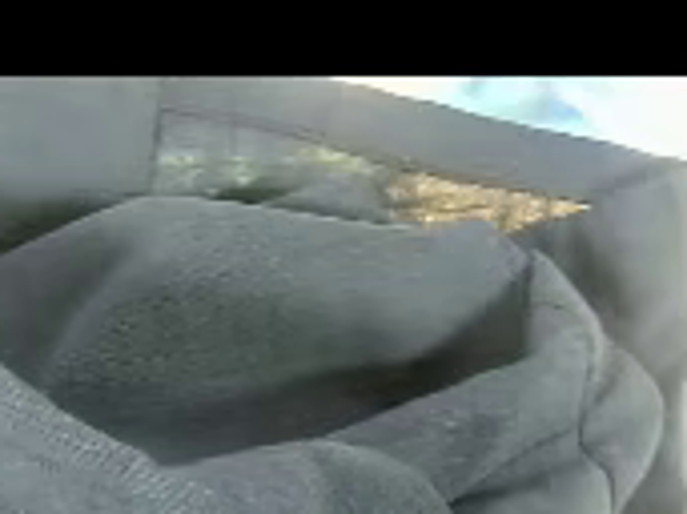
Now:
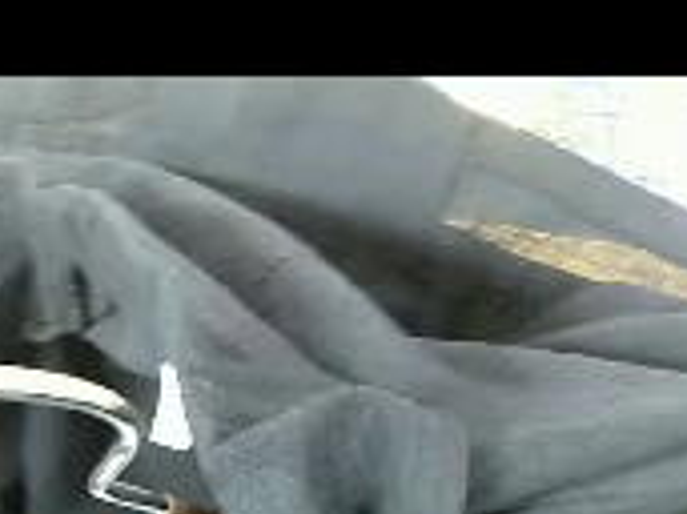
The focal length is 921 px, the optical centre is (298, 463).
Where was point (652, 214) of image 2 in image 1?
[402, 128]
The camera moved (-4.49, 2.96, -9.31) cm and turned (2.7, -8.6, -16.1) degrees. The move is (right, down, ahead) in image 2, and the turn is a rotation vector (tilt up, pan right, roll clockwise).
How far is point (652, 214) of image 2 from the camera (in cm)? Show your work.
Match in image 1: (402, 128)
Lens distortion: small
With the camera's turn undone = (402, 128) rotated by (-2.7, 8.6, 16.1) degrees = (627, 227)
Shift in x = 627 − 652 = -25 px
Pixels from centre = 627 − 298 = 329 px
Depth = (focal length × move right − pixels from centre × move ahead) ÷ shift = (921 × (-4.49) − 329 × (-9.31)) ÷ (-25) = (-4135.29 − (-3062.99)) ÷ (-25) = -1072.3 ÷ (-25) = 42.9 cm
